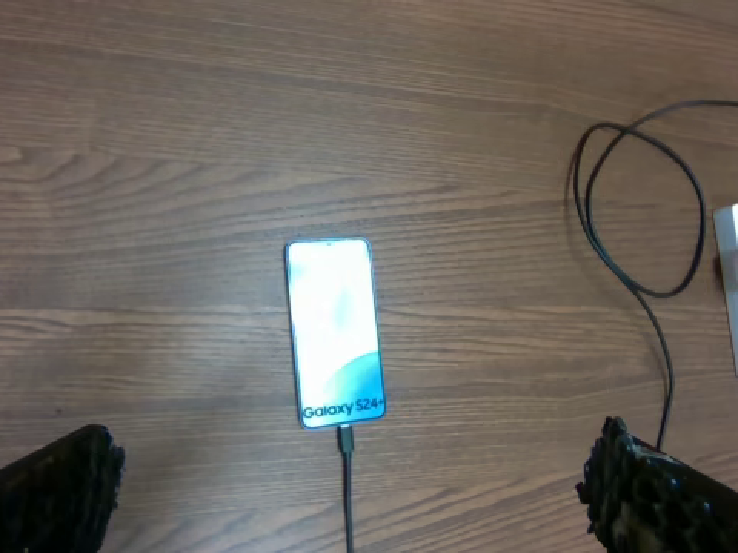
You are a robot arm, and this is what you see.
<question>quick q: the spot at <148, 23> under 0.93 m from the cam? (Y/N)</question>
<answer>Y</answer>
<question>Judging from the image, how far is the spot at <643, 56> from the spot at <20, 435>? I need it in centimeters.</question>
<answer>approx. 74 cm</answer>
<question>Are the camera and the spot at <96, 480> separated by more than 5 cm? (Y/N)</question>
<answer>Y</answer>
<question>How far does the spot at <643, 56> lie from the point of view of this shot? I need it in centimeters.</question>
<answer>approx. 61 cm</answer>
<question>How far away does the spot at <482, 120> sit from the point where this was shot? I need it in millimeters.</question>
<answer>approx. 517 mm</answer>
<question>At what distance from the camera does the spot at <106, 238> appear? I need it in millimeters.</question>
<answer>approx. 386 mm</answer>
